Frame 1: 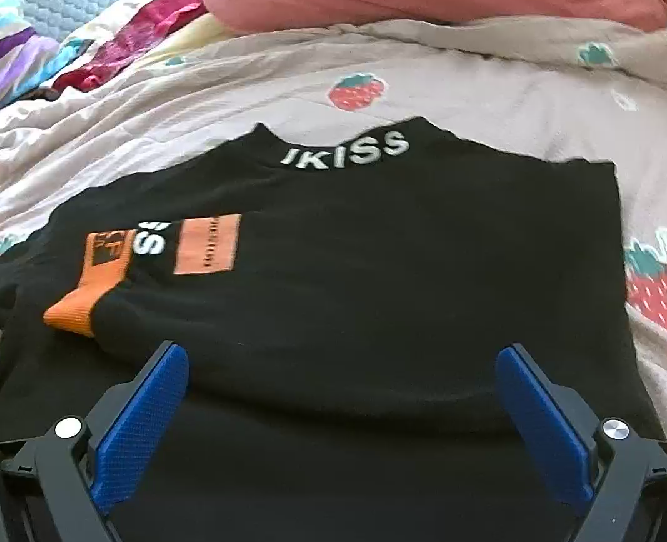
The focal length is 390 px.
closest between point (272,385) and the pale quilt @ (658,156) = point (272,385)
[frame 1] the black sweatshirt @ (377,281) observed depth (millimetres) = 201
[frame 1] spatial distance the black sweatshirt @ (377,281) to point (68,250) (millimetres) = 244
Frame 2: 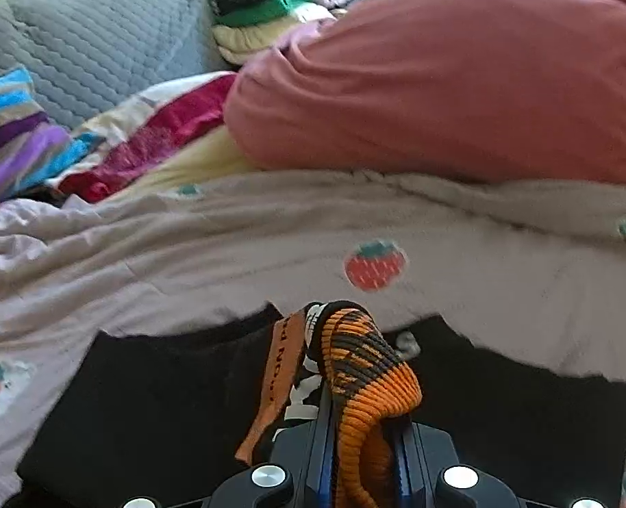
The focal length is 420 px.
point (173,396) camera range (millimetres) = 285
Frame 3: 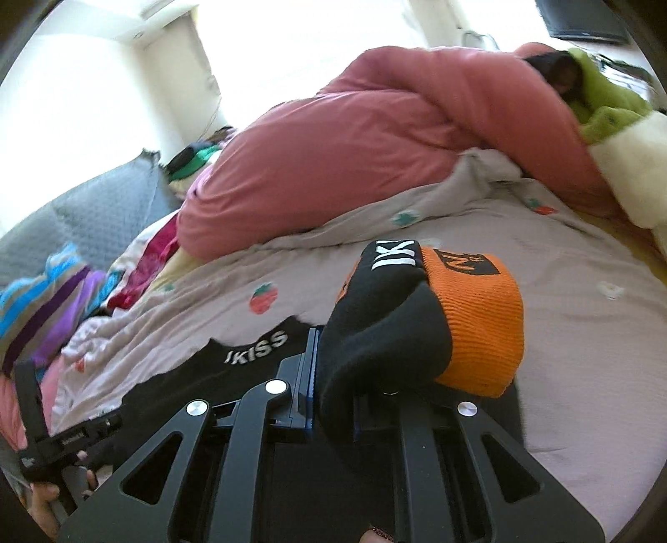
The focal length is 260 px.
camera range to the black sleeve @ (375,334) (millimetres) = 82
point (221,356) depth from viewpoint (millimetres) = 321
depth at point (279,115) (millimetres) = 410
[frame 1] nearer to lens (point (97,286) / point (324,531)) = point (324,531)
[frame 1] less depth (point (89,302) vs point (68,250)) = point (89,302)
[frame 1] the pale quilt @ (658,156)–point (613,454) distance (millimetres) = 293
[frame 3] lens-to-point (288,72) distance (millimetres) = 1977
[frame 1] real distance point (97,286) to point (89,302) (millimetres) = 26
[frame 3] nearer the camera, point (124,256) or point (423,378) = point (423,378)
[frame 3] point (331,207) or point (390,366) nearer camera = point (390,366)
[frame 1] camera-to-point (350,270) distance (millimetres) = 209
